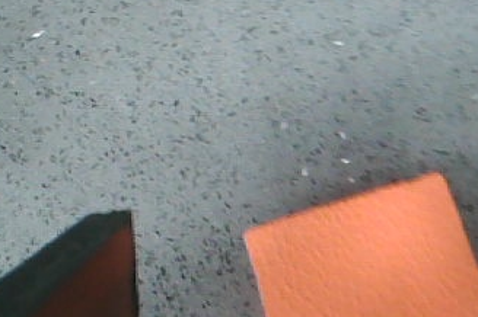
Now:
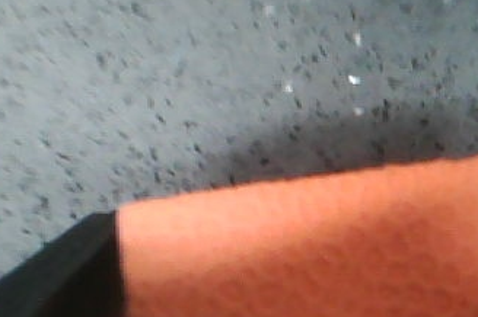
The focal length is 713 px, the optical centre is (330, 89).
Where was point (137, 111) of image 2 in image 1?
[212, 202]
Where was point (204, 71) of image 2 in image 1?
[250, 170]
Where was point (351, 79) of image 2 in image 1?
[343, 160]
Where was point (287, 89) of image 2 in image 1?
[304, 173]
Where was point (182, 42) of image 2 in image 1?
[232, 154]
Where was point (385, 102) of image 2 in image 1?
[367, 172]
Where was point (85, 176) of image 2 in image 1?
[186, 250]
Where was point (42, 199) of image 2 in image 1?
[161, 269]
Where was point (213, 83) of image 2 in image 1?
[257, 177]
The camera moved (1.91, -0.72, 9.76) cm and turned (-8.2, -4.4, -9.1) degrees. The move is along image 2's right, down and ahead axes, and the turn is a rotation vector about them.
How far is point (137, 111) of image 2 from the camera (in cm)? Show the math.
Match in image 1: (212, 202)
Lens distortion: small
Without the rotation = (212, 202) rotated by (8.2, 4.4, 9.1) degrees = (260, 83)
Disparity in x = 260 − 137 = 123 px
Pixels from centre = 260 − 330 = -70 px
Depth = (focal length × move right − pixels from centre × move ahead) / disparity = (713 × 1.91 − (-70) × 9.76) / 123 = (1361.83 − (-683.2)) / 123 = 2045.03 / 123 = 16.6 cm
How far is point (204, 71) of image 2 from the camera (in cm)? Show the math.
Match in image 1: (250, 170)
Lens distortion: small
Without the rotation = (250, 170) rotated by (8.2, 4.4, 9.1) degrees = (302, 59)
Disparity in x = 302 − 204 = 98 px
Pixels from centre = 302 − 330 = -28 px
Depth = (focal length × move right − pixels from centre × move ahead) / disparity = (713 × 1.91 − (-28) × 9.76) / 98 = (1361.83 − (-273.28)) / 98 = 1635.11 / 98 = 16.7 cm
